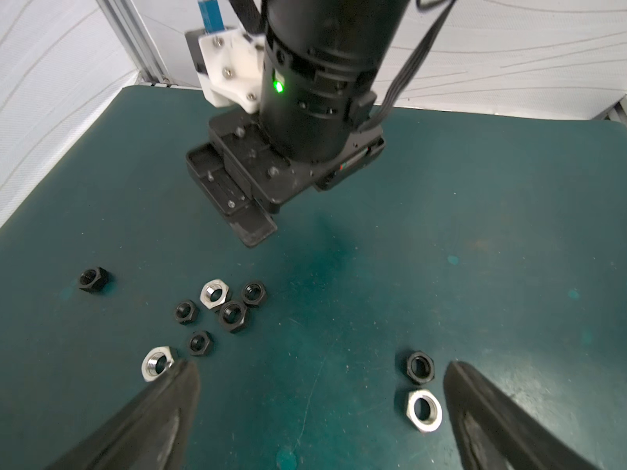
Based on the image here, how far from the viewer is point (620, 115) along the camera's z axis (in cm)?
33.4

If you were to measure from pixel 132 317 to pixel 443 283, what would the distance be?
0.28 m

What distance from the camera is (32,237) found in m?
0.29

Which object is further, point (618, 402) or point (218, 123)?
point (618, 402)

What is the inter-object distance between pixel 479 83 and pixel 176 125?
0.41 m

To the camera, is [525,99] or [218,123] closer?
[218,123]

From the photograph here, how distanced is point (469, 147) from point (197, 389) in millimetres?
347

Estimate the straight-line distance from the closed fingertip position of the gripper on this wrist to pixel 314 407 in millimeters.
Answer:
130

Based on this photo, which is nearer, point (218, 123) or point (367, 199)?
point (218, 123)

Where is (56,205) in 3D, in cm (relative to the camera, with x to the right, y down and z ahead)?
(-29.6, -3.2, 31.2)

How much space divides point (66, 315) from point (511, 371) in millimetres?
385

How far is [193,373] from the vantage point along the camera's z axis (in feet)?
0.32

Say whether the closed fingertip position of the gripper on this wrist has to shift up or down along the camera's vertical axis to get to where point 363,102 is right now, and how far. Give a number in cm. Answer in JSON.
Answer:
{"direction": "up", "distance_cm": 11.0}

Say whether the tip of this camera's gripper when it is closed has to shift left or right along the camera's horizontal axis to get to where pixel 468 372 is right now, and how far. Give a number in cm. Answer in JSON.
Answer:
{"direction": "right", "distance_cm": 4.7}

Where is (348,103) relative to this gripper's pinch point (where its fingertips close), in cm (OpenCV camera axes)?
(1.4, -10.8, 3.1)

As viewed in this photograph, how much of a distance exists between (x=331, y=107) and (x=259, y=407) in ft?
0.67

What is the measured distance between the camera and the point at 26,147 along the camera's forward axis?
32.8 cm

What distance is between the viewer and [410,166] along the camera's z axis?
0.30 meters

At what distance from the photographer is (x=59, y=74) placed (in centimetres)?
35.4

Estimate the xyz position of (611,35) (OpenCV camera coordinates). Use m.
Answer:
(0.339, -0.212, 0.282)

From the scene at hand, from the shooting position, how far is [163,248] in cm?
27.4

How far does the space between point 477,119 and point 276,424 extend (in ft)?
1.26

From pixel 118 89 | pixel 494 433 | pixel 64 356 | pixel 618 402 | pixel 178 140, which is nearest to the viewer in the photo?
pixel 494 433

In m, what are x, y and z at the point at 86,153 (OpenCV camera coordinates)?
(-0.296, -0.100, 0.350)

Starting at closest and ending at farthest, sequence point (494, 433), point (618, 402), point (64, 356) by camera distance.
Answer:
point (494, 433) < point (618, 402) < point (64, 356)

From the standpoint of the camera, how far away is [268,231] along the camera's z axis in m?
0.16

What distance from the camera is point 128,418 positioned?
0.07m
